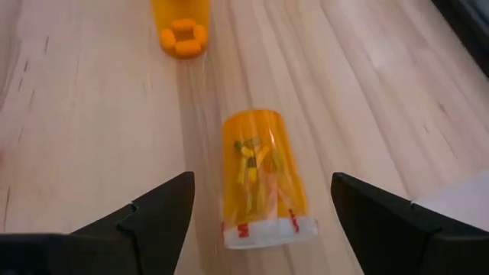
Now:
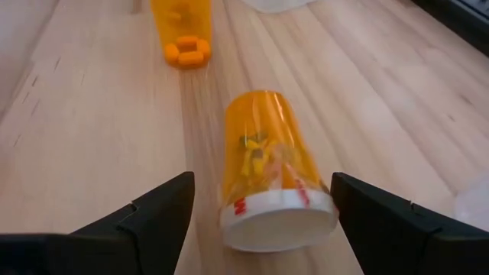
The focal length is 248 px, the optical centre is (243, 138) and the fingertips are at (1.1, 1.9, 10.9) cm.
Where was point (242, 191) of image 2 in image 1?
[244, 214]
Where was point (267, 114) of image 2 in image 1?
[264, 130]
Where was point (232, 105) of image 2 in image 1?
[231, 118]
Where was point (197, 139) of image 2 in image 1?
[195, 138]
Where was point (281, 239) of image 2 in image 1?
[274, 242]
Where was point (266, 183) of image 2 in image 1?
[265, 211]
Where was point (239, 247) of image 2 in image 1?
[238, 247]
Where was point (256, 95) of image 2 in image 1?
[255, 113]
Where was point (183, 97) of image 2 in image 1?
[181, 92]
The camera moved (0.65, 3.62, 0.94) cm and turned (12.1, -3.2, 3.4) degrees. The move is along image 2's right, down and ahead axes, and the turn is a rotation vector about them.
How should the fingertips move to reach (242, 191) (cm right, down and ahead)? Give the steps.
Same point in image 1: (244, 214)
Lens distortion: small
With the camera's turn undone = (244, 214) rotated by (-12.1, 3.2, -3.4) degrees = (265, 276)
Shift in y = 276 − 191 = 85 px
Pixels from centre = 276 − 138 = 138 px
Depth = (focal length × move down − pixels from centre × move ahead) ÷ shift = (248 × 3.62 − 138 × 0.94) ÷ 85 = (897.76 − 129.72) ÷ 85 = 768.04 ÷ 85 = 9.0 cm
Right of the camera = (x − centre x) × depth ÷ focal length = (242 − 243) × 9.0 ÷ 248 = 0.0 cm
Down from the camera = (y − centre y) × depth ÷ focal length = (191 − 138) × 9.0 ÷ 248 = 1.9 cm
Offset = (right, down, depth) − fingertips = (0.0, 1.9, 9.0) − (1.1, 1.9, 10.9) = (-1.1, 0.0, -1.9) cm
Between the fingers? yes
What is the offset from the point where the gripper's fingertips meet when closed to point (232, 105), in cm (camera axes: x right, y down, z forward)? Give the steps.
Same point in image 1: (231, 118)
Lens distortion: small
With the camera's turn undone = (231, 118) rotated by (-12.1, 3.2, -3.4) degrees = (245, 171)
Shift in y = 171 − 105 = 66 px
Pixels from centre = 171 − 138 = 33 px
Depth = (focal length × move down − pixels from centre × move ahead) ÷ shift = (248 × 3.62 − 33 × 0.94) ÷ 66 = (897.76 − 31.02) ÷ 66 = 866.74 ÷ 66 = 13.1 cm
Right of the camera = (x − centre x) × depth ÷ focal length = (232 − 243) × 13.1 ÷ 248 = -0.6 cm
Down from the camera = (y − centre y) × depth ÷ focal length = (105 − 138) × 13.1 ÷ 248 = -1.7 cm
Offset = (right, down, depth) − fingertips = (-0.6, -1.7, 13.1) − (1.1, 1.9, 10.9) = (-1.7, -3.6, 2.2) cm
Between the fingers? no
